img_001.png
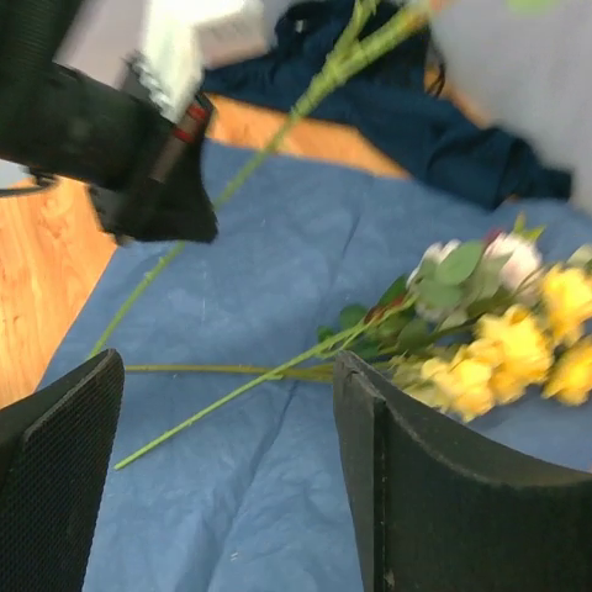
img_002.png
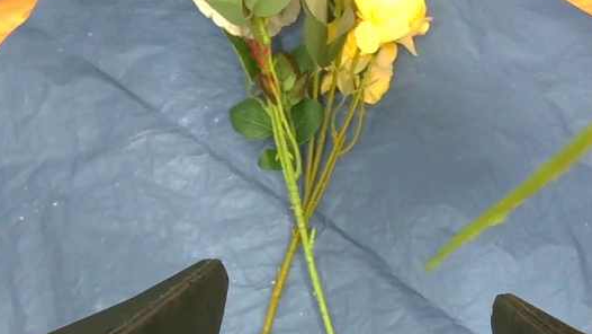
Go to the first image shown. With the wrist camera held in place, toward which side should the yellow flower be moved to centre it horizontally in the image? left
